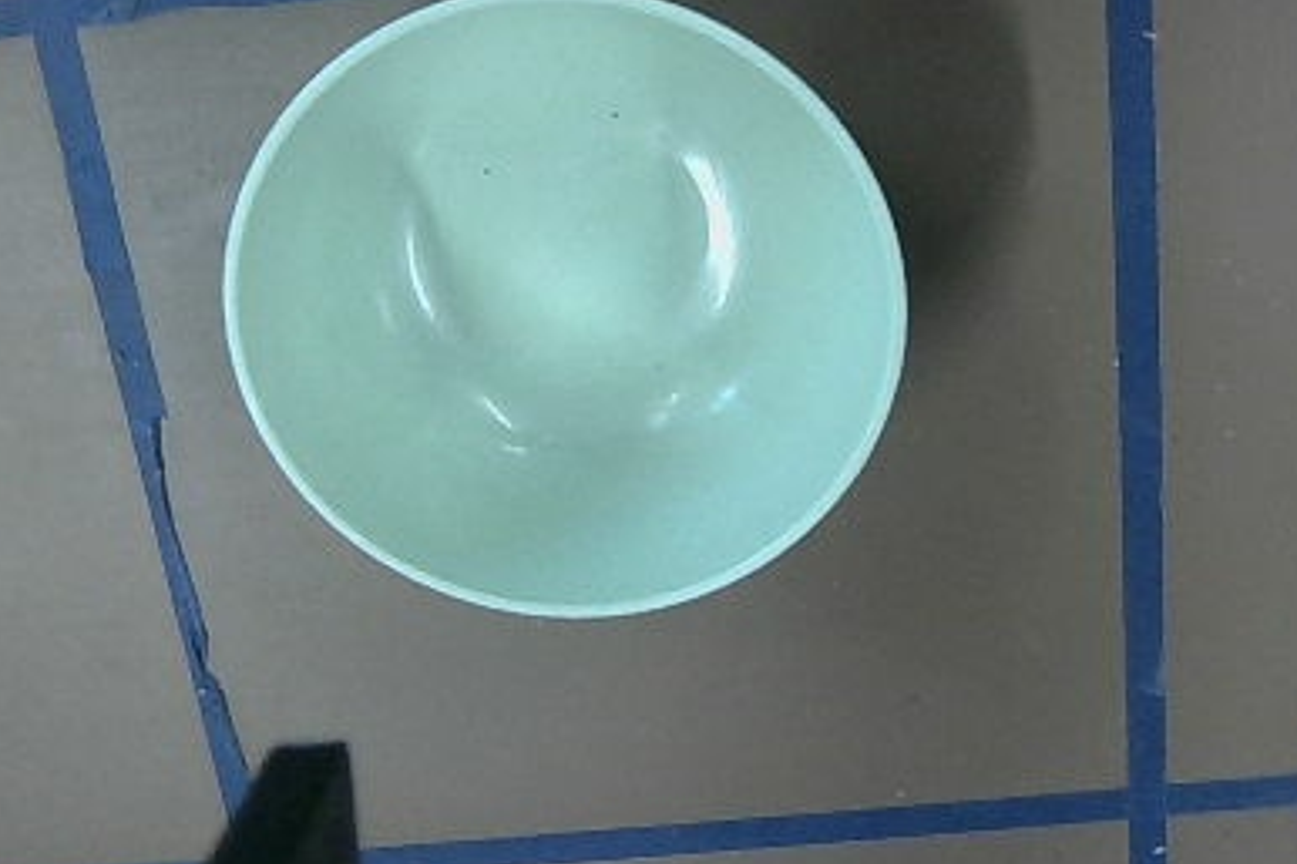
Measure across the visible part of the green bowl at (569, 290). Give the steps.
Actual size ≈ 13.5 cm
Opposite edges: (226, 302), (905, 302)
Size in pixels = 905 − 226 = 679 px
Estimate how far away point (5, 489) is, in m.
0.392
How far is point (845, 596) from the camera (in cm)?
39.5
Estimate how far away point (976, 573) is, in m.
0.392
